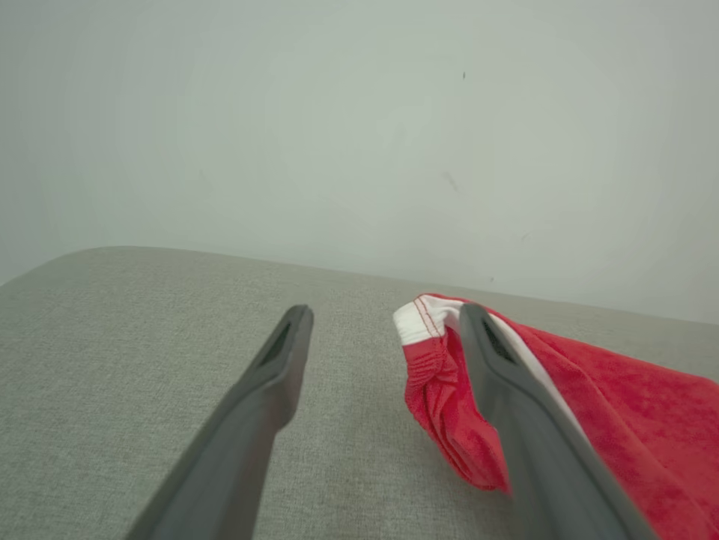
The distance between the lens and the point at [13, 297] is 308 mm.
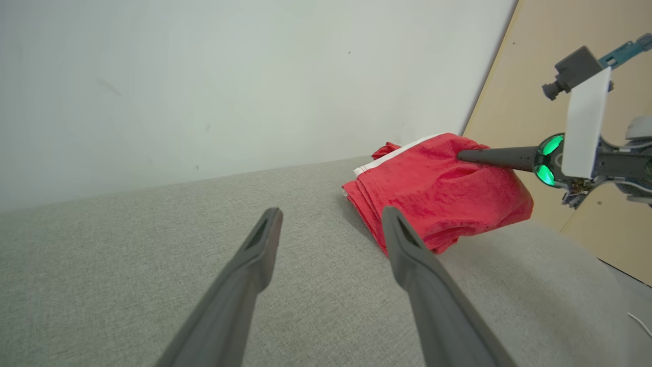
The distance between the lens and the point at [181, 200] is 278 mm.
